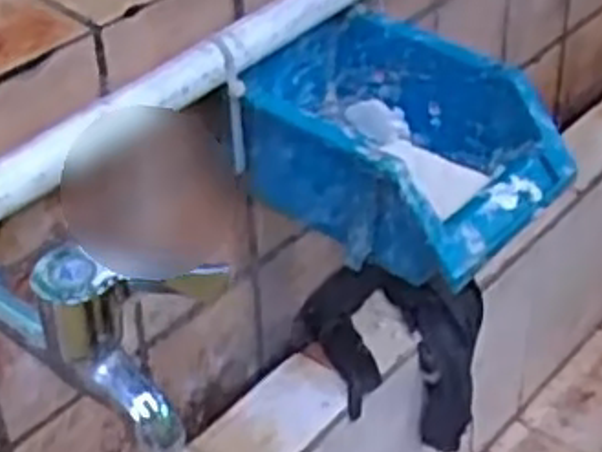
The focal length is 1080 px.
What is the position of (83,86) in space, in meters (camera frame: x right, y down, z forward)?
(-0.109, -0.069, 0.529)

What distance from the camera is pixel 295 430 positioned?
674 millimetres

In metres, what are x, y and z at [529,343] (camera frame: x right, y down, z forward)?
(0.208, 0.107, 1.025)

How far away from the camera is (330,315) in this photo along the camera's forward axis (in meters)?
0.784

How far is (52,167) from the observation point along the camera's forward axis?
497mm

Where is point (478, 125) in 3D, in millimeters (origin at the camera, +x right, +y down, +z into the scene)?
(102, -59, 646)

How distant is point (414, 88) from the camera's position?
2.178 ft

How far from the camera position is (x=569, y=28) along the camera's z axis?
977 mm

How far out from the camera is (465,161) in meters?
0.667

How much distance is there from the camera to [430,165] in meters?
0.652

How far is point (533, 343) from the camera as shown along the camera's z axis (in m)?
1.029

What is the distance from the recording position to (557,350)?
1.042 meters
